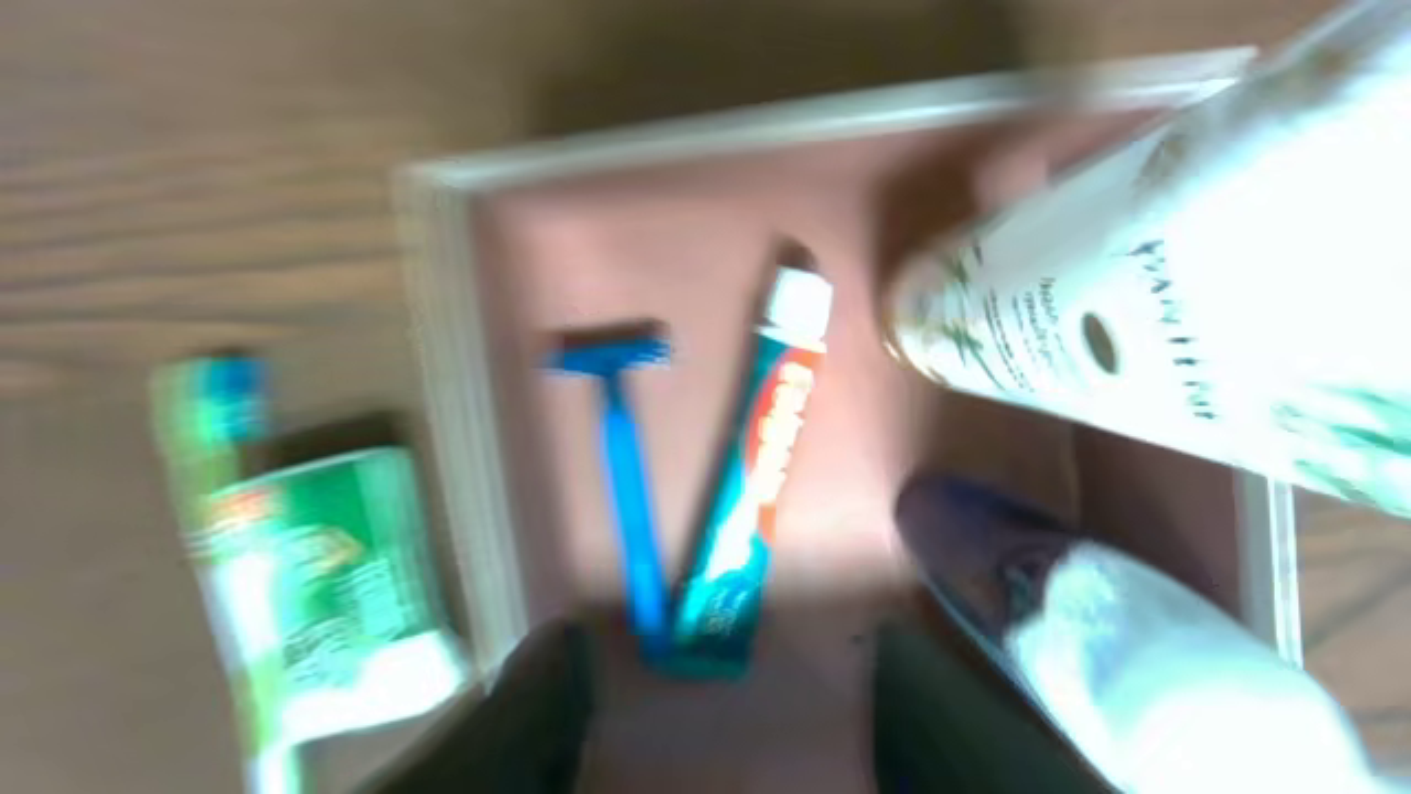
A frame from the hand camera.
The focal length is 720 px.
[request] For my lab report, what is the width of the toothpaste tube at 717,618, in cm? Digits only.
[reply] 2.3
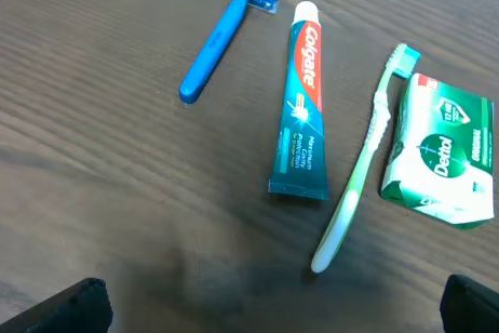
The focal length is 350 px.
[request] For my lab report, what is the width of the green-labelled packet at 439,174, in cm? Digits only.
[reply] 5.5
